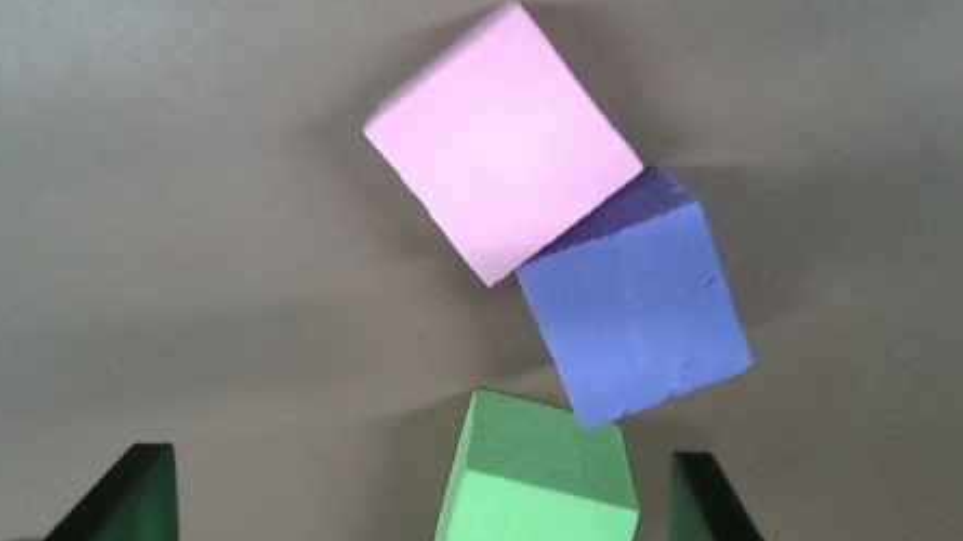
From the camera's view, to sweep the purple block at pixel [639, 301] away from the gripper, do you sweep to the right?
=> yes
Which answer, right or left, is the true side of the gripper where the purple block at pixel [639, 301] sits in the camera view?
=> right
